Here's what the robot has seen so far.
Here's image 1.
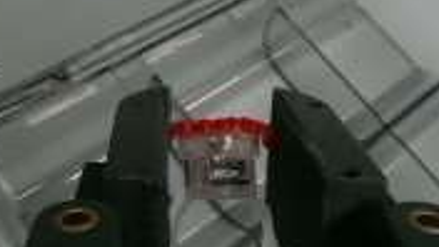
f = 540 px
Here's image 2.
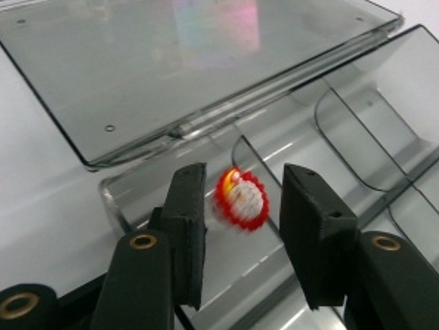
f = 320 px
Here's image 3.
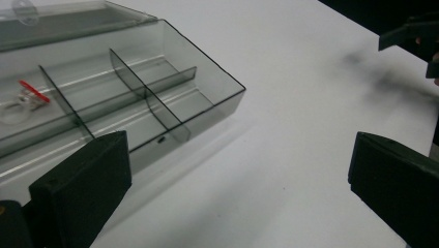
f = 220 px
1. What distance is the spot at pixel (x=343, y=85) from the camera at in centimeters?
approx. 33.4 centimetres
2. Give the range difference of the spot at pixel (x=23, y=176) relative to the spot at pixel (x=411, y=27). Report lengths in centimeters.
approx. -17.3 centimetres
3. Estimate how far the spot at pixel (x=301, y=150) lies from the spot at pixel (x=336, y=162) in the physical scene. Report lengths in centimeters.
approx. 3.9 centimetres
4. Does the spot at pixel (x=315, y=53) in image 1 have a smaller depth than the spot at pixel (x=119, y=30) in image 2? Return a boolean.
false
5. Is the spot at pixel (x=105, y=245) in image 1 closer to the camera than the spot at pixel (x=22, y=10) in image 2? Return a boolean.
true
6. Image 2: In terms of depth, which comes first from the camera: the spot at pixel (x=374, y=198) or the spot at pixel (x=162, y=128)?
the spot at pixel (x=162, y=128)
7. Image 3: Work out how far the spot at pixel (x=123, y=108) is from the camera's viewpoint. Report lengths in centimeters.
approx. 19.9 centimetres
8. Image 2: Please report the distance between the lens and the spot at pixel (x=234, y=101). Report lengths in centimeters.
approx. 11.9 centimetres
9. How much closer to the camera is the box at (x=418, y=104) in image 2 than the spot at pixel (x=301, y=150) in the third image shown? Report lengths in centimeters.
3.2 centimetres
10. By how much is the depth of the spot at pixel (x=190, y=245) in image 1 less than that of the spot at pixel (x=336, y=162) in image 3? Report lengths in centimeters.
5.5 centimetres
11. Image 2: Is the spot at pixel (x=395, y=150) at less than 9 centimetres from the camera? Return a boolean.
false
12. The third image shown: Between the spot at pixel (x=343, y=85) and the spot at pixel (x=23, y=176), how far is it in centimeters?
approx. 38.0 centimetres
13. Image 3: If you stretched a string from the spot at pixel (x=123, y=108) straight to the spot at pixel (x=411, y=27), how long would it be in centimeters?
approx. 40.1 centimetres
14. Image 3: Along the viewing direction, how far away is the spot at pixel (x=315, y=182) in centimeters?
approx. 20.8 centimetres
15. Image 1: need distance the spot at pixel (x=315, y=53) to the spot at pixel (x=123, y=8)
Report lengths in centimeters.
approx. 9.0 centimetres
